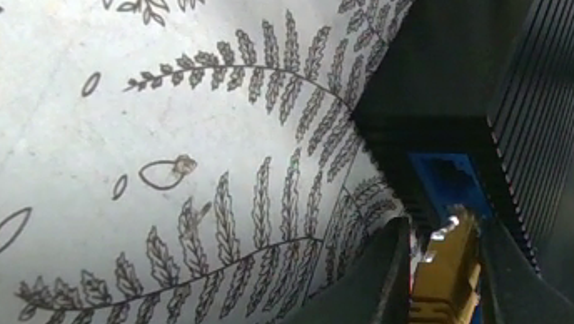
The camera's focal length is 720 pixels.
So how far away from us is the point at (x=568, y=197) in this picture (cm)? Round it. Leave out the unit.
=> 17
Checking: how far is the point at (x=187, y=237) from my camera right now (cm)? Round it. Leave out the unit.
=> 11
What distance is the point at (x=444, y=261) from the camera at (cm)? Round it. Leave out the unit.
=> 14
